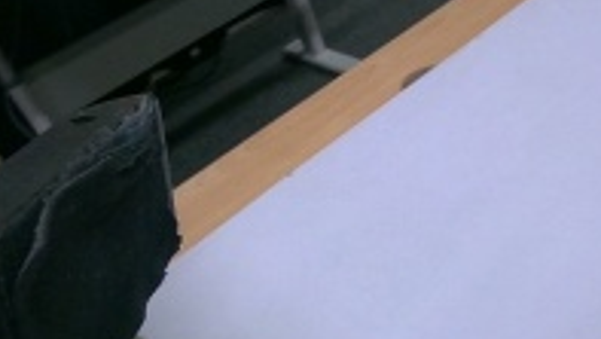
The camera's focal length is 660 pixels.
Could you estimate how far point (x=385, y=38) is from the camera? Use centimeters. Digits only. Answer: 191.3
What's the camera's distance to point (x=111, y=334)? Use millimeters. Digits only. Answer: 83
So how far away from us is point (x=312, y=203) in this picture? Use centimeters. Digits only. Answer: 42.6
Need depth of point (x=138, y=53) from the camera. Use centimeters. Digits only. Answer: 173.3
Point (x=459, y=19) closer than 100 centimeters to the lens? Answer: Yes.
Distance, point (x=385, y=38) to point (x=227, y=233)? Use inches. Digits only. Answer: 61.7
